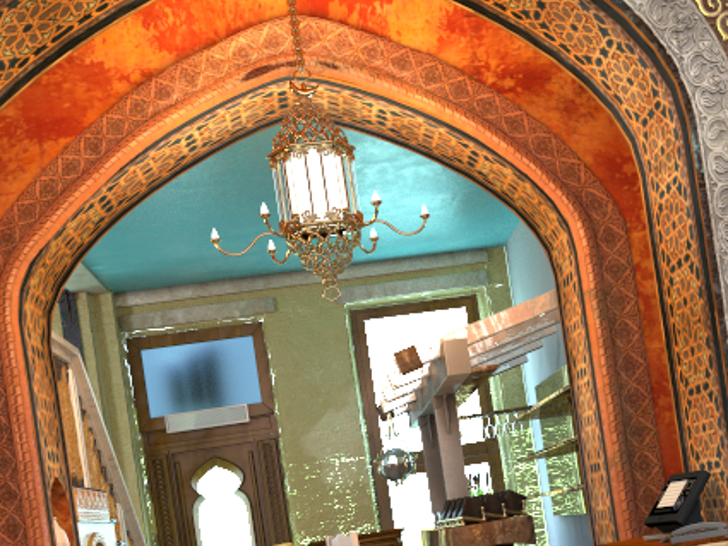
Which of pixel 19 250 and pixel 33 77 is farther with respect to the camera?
pixel 19 250

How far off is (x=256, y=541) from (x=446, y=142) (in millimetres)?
8149

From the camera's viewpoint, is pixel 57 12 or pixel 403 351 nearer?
pixel 57 12

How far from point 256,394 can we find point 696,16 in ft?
37.9

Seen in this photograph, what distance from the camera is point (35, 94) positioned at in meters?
10.1

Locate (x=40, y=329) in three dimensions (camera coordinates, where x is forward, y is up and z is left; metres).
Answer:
(10.57, -0.41, 2.11)

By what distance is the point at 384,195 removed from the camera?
47.2ft

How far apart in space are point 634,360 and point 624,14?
137 inches

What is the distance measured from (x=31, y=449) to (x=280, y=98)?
289 centimetres

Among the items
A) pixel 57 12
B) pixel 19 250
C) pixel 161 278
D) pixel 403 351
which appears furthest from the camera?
pixel 161 278

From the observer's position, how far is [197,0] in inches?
391

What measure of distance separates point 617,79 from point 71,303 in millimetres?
10569

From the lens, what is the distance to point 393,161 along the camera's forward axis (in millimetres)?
13096

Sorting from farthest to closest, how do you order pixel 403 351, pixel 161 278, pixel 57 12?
pixel 161 278 → pixel 403 351 → pixel 57 12

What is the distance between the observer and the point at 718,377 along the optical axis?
6759mm

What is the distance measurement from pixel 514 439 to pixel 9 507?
29.0ft

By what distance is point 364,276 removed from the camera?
17.7 metres

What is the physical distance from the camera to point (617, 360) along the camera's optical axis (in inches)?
387

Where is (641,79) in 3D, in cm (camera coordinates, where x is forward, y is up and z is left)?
(727, 96, -135)

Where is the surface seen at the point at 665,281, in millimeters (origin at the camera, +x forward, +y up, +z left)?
(7607, -29, -1565)

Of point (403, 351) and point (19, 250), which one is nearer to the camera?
point (19, 250)

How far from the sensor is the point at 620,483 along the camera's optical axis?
9.62 m

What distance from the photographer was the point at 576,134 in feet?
33.2
